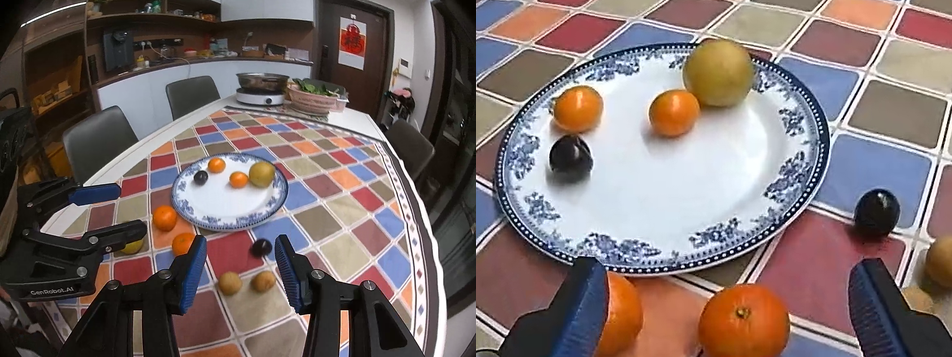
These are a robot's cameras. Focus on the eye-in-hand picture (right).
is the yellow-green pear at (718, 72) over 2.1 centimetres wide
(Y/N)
Y
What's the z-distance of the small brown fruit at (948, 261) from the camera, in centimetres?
22.8 centimetres from the camera.
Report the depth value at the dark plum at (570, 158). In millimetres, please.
The camera is 292 millimetres from the dark plum at (570, 158).
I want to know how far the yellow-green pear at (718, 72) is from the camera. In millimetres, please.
Approximately 330 millimetres.
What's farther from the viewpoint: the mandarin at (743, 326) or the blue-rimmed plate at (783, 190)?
The blue-rimmed plate.
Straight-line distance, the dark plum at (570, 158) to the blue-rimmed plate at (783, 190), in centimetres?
Looks like 12.9 centimetres.
